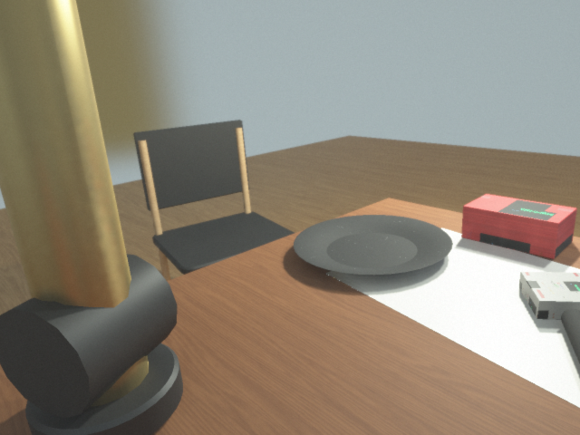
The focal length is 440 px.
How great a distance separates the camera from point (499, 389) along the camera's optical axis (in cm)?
42.0

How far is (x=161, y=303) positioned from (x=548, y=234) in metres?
0.581

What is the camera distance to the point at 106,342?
369mm

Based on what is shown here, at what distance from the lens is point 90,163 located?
1.157 feet

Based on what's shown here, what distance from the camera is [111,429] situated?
379 millimetres

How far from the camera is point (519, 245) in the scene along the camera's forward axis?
70.6 centimetres

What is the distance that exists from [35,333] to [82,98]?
18.7cm

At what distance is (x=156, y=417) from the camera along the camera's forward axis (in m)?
0.405

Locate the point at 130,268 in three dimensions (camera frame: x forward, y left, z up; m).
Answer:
(0.427, 0.152, -0.049)

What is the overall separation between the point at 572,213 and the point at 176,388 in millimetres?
650

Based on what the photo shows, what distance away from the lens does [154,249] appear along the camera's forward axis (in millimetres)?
2836

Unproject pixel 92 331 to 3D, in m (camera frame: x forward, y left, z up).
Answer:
(0.362, 0.158, -0.092)

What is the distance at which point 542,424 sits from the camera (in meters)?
0.375

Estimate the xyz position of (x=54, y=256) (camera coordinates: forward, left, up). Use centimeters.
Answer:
(35.2, 18.3, -3.1)

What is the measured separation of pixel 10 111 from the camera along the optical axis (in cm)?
31.6

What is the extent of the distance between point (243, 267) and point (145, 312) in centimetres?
33.1

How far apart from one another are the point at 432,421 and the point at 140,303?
28.6cm
